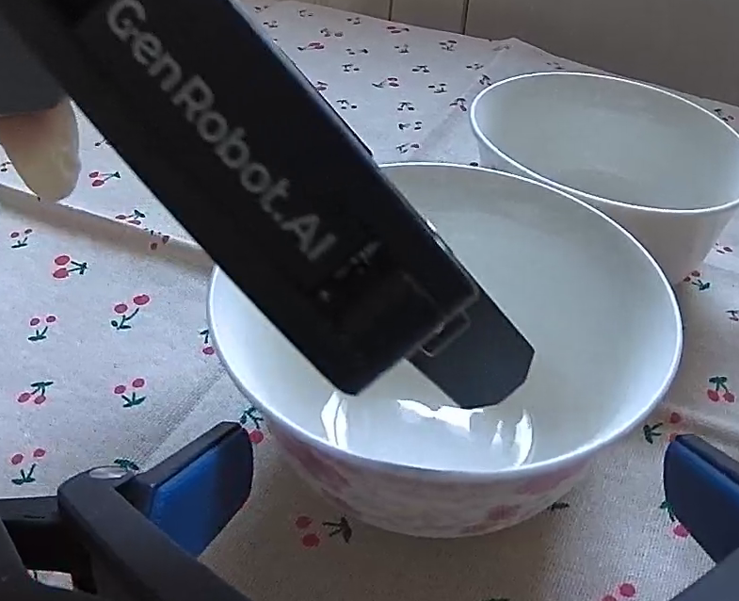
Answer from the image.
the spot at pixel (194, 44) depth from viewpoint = 0.065 meters.
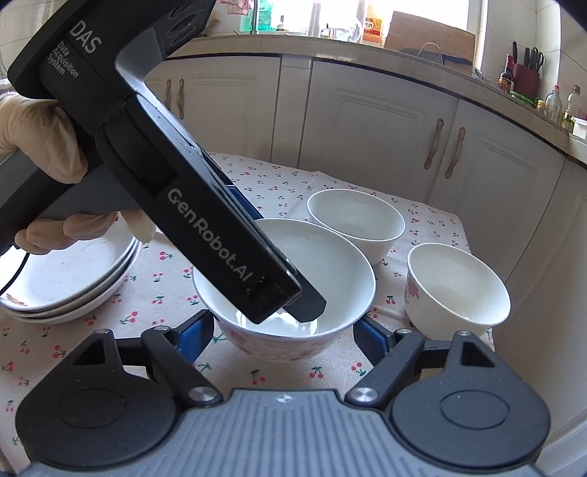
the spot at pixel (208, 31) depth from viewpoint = 0.980 meters.
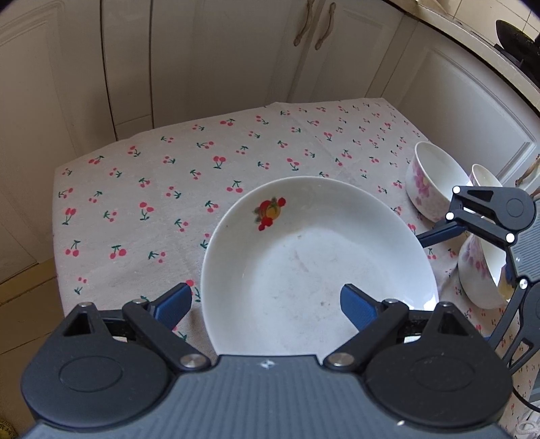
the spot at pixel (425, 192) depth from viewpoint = 0.225 meters.
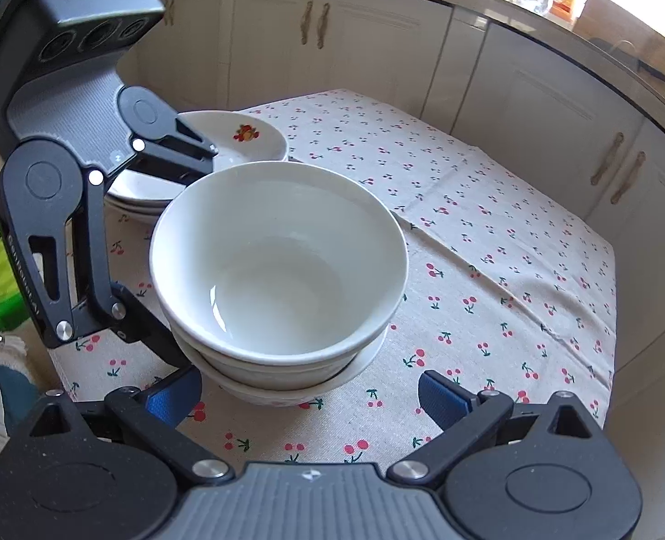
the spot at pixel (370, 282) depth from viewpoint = 0.157 meters.
